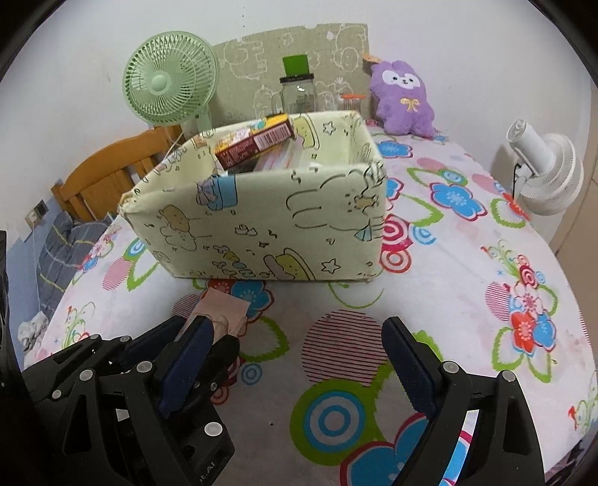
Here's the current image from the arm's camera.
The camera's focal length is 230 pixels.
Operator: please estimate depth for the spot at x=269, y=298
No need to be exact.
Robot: approximately 0.18 m
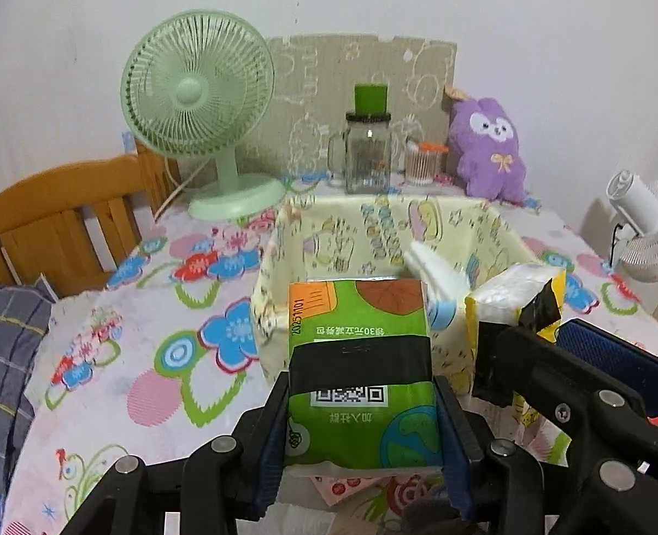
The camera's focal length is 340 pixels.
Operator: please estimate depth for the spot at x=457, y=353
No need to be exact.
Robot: approximately 0.19 m
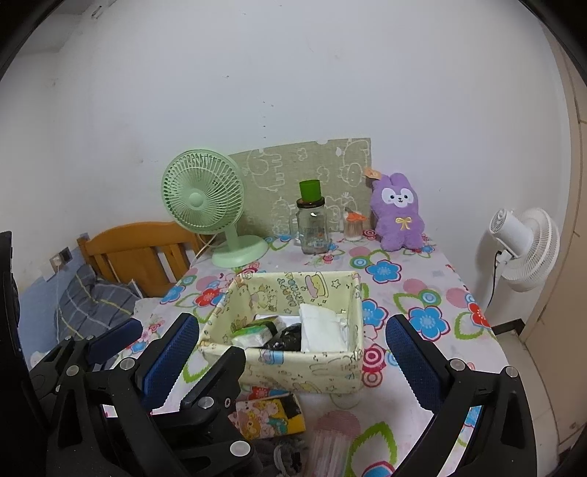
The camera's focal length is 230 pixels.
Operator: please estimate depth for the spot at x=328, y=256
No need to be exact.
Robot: approximately 0.58 m
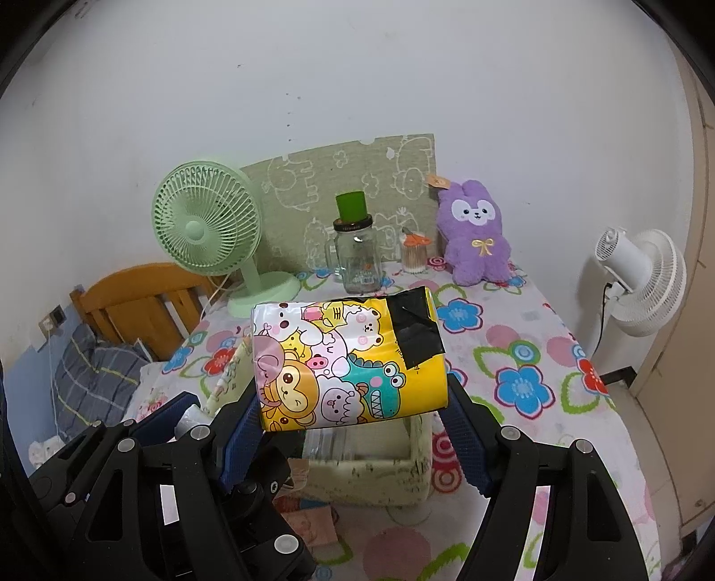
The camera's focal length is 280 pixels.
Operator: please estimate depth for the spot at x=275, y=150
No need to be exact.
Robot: approximately 0.52 m
